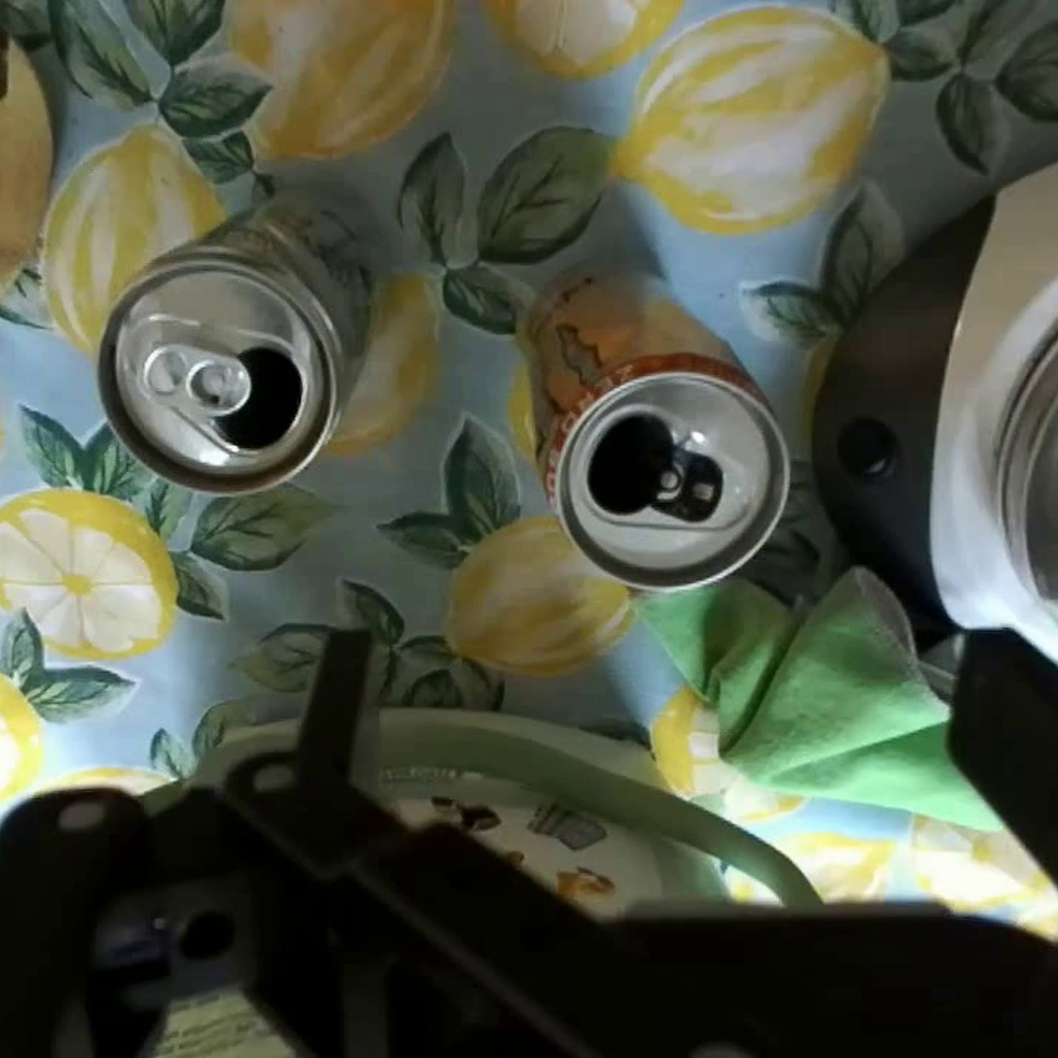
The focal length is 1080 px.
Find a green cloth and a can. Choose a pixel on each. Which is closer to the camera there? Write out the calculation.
Green cloth: pixel (810, 685), depth ≈ 39.5 cm
Can: pixel (660, 457), depth ≈ 24.9 cm
Compare the depths: 24.9 < 39.5
Answer: can
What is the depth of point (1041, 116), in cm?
35.8
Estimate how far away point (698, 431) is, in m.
0.24
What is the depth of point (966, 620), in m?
0.39
